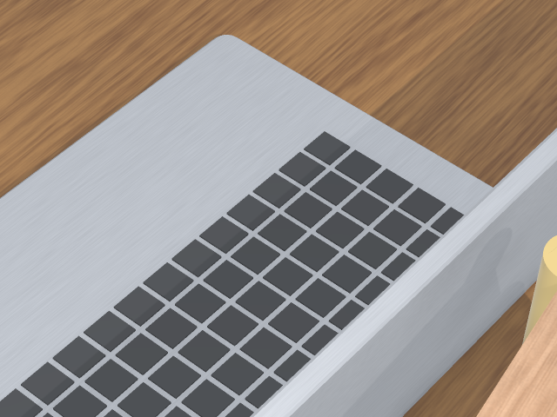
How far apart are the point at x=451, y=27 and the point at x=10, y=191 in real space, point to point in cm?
26.0cm
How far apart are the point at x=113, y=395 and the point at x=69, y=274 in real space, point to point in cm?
7.2cm
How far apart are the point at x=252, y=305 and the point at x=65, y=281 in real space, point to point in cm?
8.5cm
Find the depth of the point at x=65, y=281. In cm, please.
77.3cm
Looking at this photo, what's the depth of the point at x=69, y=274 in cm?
77.6cm
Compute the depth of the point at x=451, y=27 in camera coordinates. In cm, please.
92.0cm
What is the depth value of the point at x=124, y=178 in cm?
81.8cm
